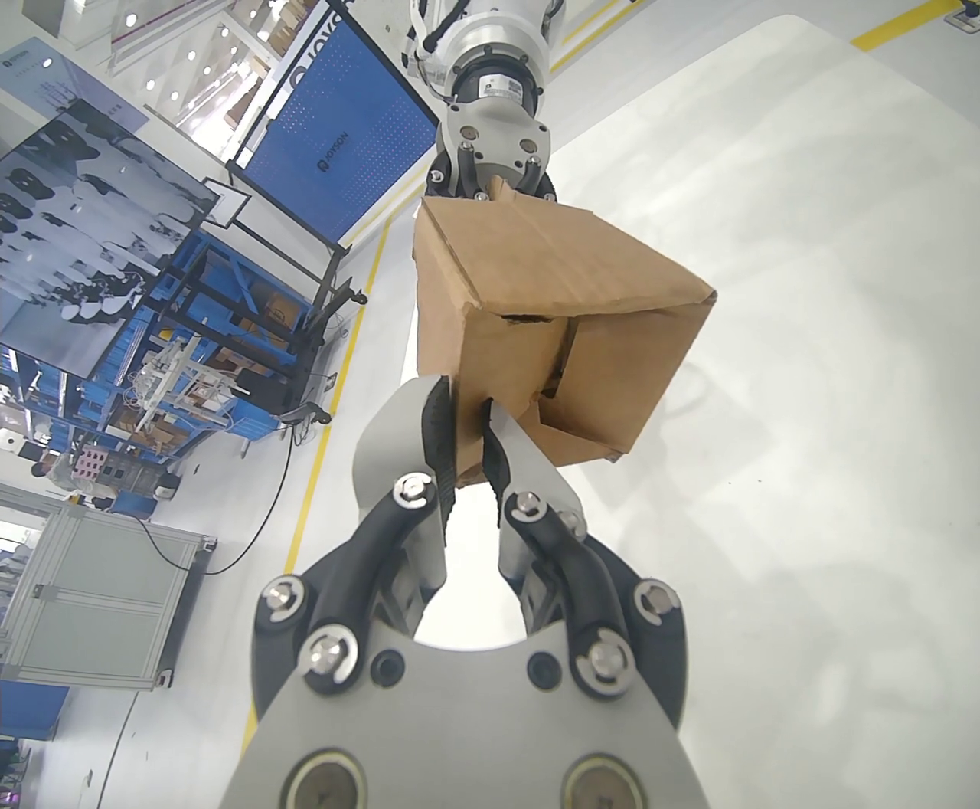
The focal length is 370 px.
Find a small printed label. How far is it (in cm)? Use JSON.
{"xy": [498, 85], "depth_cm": 23.2}
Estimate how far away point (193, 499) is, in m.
3.541
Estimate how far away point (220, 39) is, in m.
3.309
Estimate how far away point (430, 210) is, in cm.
13.9
